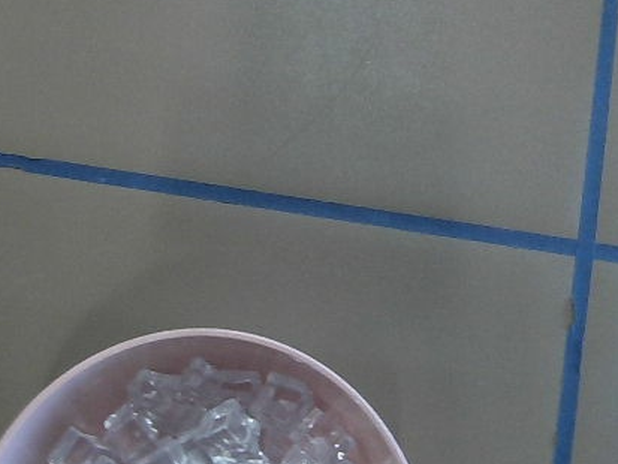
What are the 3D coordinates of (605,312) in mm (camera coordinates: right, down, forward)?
(171, 46, 407)

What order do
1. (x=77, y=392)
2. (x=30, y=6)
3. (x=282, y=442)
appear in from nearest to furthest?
(x=77, y=392) → (x=282, y=442) → (x=30, y=6)

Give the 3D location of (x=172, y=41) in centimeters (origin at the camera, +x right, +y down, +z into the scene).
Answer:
(-8.5, -11.9, 43.1)

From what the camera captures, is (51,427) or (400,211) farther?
(400,211)

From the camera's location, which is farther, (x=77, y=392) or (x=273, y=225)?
(x=273, y=225)

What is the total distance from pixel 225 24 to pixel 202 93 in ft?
0.153

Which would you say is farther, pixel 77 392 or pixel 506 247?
pixel 506 247

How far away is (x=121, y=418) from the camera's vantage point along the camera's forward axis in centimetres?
34.7

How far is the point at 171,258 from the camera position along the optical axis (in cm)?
40.7

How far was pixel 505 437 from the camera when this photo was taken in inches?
15.50

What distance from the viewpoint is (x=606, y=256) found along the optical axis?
0.413m

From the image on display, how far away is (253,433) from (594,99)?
0.284 m

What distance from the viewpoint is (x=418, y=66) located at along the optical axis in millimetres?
431

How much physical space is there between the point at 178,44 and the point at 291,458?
257 millimetres

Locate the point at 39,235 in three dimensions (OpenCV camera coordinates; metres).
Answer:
(-0.161, 0.002, 0.408)

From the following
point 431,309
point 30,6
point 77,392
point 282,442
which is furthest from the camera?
point 30,6

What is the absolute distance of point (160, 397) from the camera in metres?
0.348

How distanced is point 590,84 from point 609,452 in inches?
8.55

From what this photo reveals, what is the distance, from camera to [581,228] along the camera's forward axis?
0.415 metres

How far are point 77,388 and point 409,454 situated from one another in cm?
18.9

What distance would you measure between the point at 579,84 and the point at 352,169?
0.487 feet

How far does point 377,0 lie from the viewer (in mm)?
438

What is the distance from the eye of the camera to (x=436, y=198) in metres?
0.417
